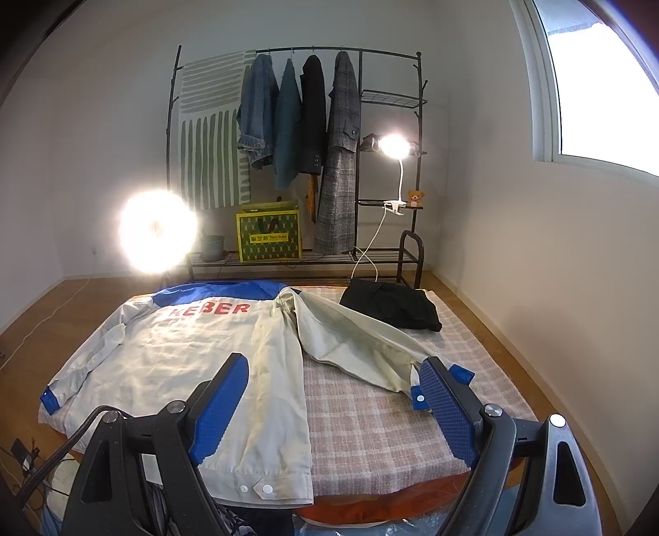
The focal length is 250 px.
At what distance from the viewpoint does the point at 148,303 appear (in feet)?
2.15

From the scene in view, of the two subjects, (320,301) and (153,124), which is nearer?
(320,301)

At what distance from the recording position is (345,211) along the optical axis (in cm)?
119.1

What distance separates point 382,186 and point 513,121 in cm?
95.5

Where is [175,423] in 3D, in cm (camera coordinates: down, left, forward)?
(4.6, 5.2, 6.5)

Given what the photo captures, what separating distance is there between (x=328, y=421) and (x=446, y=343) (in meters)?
0.38

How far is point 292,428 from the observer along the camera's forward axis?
355 mm

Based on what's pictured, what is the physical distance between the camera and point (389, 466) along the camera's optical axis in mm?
303

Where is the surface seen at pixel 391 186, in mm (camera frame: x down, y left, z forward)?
(-651, -393, 1530)

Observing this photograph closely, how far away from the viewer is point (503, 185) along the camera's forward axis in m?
1.04

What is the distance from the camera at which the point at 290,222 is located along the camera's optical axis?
1.27 metres

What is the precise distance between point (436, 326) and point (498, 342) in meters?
0.75

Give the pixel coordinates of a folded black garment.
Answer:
[391,305]

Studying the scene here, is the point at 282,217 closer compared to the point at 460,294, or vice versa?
the point at 282,217

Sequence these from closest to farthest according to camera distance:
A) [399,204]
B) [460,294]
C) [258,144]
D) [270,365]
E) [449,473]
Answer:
1. [449,473]
2. [270,365]
3. [258,144]
4. [399,204]
5. [460,294]

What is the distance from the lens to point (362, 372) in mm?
494

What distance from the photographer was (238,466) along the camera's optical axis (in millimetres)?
291

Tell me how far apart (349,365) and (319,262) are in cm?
95.3
